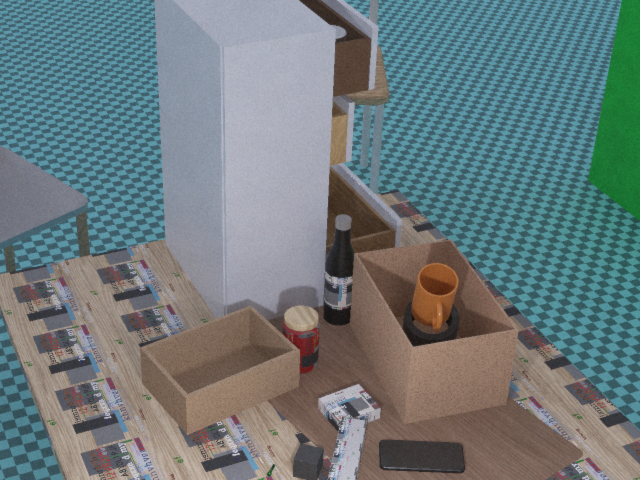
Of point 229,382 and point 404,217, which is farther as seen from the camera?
point 404,217

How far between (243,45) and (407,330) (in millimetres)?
608

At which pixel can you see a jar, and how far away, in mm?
[303,334], 2071 mm

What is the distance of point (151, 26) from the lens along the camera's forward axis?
16.465 ft

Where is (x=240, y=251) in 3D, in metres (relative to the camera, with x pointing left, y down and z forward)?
(0.150, 0.022, 2.142)

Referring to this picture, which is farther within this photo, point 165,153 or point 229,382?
point 165,153

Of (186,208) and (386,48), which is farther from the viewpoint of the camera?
(386,48)

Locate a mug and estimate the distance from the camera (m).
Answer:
(432, 304), 2.050 m

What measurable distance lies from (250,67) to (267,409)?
0.607 m

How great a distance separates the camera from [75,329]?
2217 millimetres

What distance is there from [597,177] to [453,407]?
2.098m

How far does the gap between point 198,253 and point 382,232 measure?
37.7 centimetres

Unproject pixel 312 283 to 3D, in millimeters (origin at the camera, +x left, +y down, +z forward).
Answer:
(15, 87, 2268)

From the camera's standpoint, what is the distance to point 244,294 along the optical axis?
220.1 centimetres

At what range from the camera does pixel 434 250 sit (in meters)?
2.218

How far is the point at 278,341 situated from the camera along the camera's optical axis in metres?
2.094

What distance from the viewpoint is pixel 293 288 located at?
88.63 inches

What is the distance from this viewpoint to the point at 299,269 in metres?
2.233

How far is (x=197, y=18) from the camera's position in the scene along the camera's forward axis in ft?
6.584
